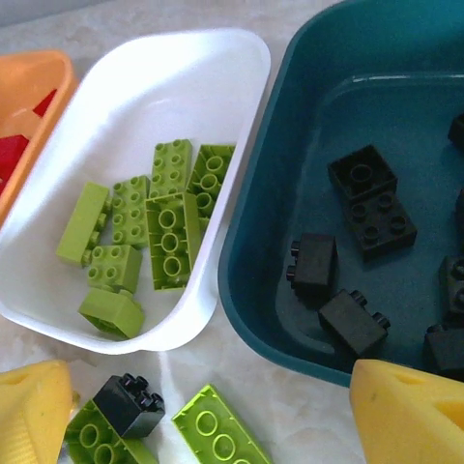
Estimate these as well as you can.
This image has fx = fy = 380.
If this photo were cropped to just its left half, would most of the dark teal tray at (381, 72) survive the crop? Answer in JSON.
Answer:
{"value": "no"}
To centre the dark teal tray at (381, 72), which direction would be productive to pan, left or right? Answer in JSON.
Answer:
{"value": "right"}
